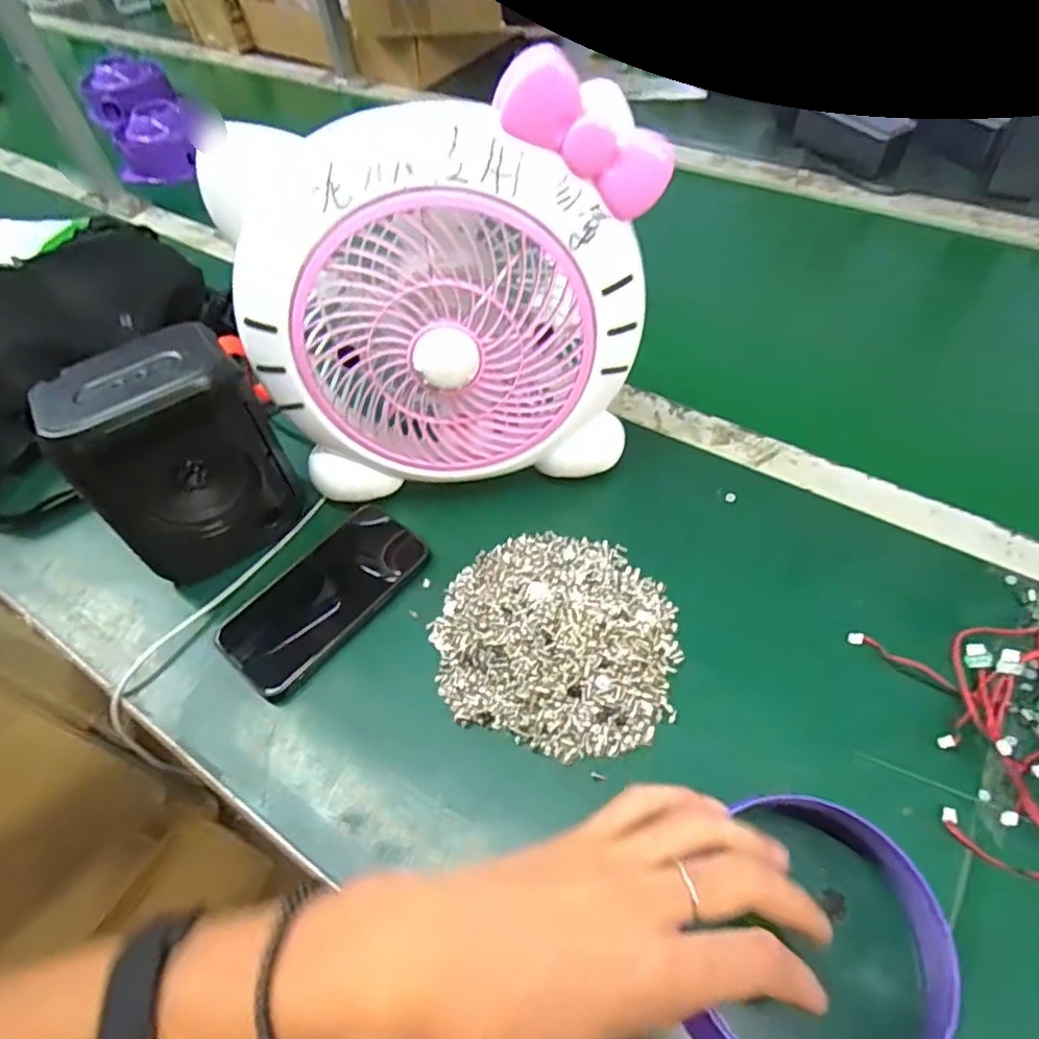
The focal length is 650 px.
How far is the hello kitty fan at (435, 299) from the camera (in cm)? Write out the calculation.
Opposite edges: (196, 173), (674, 173)
True span ≈ 30.9 cm
Apparent span = 674 - 196 = 478 px
Depth = focal length * true span / apparent span = 650 * 30.9 / 478 = 42.0 cm
